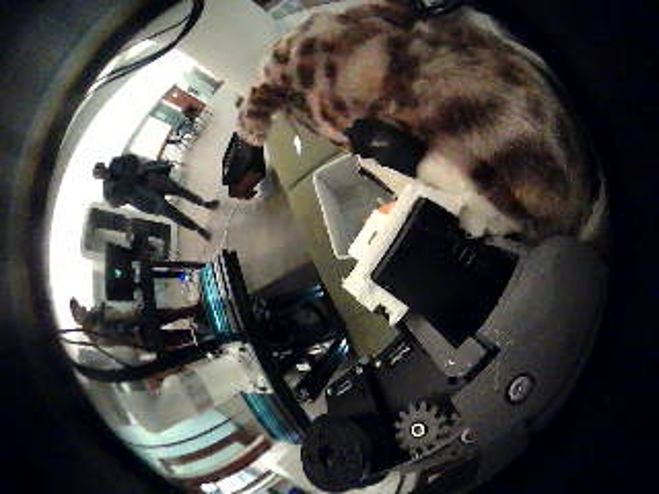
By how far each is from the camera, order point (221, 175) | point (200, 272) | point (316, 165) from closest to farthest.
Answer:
point (200, 272)
point (316, 165)
point (221, 175)

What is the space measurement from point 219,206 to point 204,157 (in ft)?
5.916

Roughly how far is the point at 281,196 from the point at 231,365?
4.176ft

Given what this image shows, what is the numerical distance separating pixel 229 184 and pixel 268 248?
0.648m

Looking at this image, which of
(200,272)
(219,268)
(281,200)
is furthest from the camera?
(281,200)

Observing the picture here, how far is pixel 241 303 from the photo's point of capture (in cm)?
33.2

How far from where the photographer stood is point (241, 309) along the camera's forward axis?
32.2cm

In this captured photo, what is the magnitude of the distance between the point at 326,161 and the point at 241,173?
31.02 inches

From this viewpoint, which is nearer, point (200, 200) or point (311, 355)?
point (311, 355)

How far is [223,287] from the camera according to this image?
0.340m

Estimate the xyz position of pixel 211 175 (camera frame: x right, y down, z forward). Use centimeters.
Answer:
(-194.8, -110.5, 201.4)

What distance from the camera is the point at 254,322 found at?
333 millimetres

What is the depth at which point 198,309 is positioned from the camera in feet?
3.591

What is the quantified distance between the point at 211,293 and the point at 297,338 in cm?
48.4

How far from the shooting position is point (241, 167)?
95.5 centimetres

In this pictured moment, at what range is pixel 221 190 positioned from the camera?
1780 millimetres

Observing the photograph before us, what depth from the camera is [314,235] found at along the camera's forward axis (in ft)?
1.908

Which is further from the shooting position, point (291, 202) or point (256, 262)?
point (256, 262)

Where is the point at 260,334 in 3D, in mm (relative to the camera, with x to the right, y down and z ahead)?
(-169, 228, 324)

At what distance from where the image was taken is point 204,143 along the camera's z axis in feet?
8.461

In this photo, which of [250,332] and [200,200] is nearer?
[250,332]

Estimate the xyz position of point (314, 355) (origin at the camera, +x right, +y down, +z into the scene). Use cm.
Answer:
(-7.0, 54.2, 63.1)

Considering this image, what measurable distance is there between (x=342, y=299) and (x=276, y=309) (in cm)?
23.6
